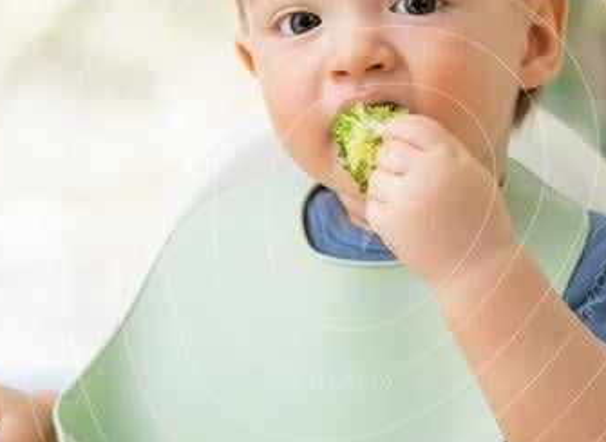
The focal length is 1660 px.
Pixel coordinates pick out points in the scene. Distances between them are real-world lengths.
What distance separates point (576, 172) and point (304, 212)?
0.56 feet

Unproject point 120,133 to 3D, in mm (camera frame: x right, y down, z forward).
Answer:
(-130, -63, 1194)

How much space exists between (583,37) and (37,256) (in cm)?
44

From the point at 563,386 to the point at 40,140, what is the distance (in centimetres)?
51

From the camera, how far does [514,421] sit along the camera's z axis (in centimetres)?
84

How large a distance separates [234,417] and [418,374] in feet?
0.36

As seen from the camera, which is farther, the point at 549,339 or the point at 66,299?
the point at 66,299

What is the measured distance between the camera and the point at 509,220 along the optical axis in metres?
0.88

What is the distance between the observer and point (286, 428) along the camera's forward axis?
96 centimetres

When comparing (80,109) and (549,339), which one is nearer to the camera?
(549,339)

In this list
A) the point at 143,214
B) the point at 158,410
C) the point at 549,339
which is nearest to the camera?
the point at 549,339

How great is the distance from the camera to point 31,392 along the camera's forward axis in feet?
3.14

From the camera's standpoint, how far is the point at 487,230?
0.84 meters

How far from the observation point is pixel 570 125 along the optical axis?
106 cm

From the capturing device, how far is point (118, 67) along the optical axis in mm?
1206

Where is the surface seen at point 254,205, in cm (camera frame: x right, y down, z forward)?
(-3, -1, 104)

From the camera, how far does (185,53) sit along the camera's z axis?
3.69 ft

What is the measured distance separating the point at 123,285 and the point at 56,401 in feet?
0.42

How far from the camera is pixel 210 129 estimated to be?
1.10 meters

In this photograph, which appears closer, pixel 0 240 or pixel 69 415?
pixel 69 415

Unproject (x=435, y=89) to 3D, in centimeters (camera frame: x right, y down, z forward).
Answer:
(7, -7, 90)

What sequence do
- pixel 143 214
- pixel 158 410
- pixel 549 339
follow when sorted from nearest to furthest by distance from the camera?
pixel 549 339 → pixel 158 410 → pixel 143 214

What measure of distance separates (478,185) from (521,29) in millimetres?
158
